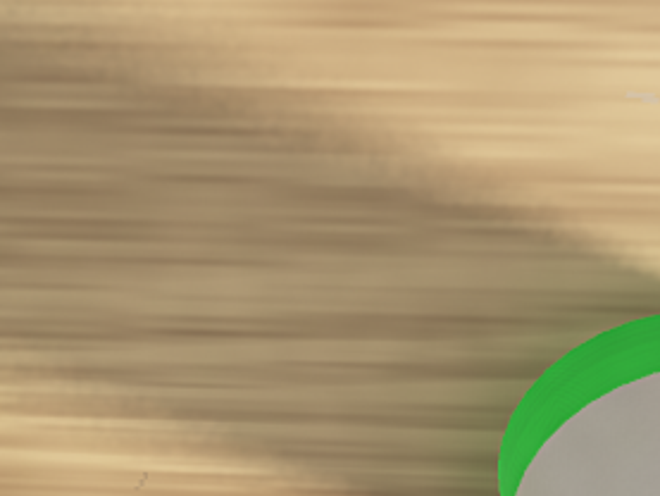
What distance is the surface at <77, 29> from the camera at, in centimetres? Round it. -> Roughly 20 cm.
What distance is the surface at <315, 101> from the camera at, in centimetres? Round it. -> Roughly 21 cm.
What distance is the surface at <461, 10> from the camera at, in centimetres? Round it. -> Roughly 20 cm.
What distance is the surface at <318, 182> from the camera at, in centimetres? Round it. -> Roughly 21 cm.
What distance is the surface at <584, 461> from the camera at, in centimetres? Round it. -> Roughly 20 cm.
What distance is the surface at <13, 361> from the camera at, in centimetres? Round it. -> Roughly 22 cm.
